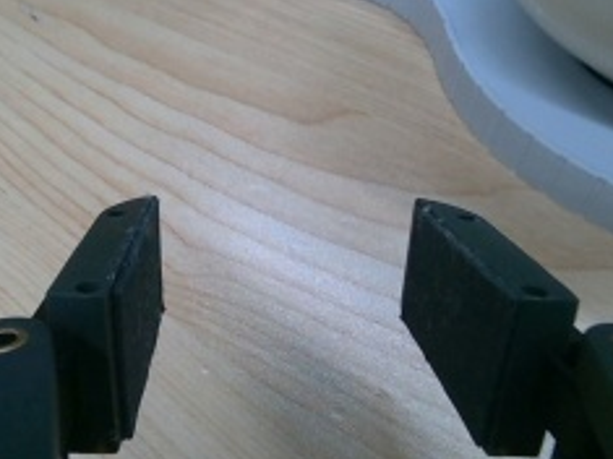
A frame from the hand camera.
In this photo, of pixel column 136, row 342 and pixel column 376, row 415, the one closer to the camera is pixel column 136, row 342.
As the crow flies, pixel column 554, row 199 to pixel column 436, row 35 is six centimetres.
Measured from the camera, pixel column 103, row 296 is seven centimetres away.
The estimated depth of pixel column 507, row 306 from the camera is eight centimetres.
Between pixel column 436, row 35 and pixel column 129, row 246, the object deeper in the scene is pixel column 436, row 35.
The range from the camera to pixel column 554, row 199 is sixteen centimetres.
Straight-line distance, pixel column 103, row 296 to pixel column 376, row 415: eight centimetres.
